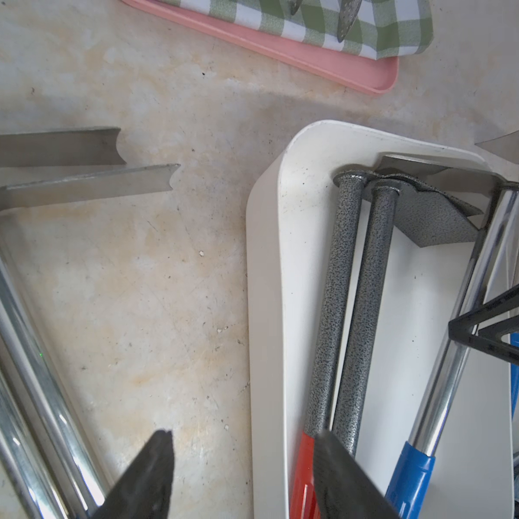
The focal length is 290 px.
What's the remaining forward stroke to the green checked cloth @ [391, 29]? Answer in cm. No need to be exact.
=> Estimated 32 centimetres.
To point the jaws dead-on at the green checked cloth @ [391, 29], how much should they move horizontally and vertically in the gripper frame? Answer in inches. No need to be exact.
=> Move 7 inches right and 6 inches up.
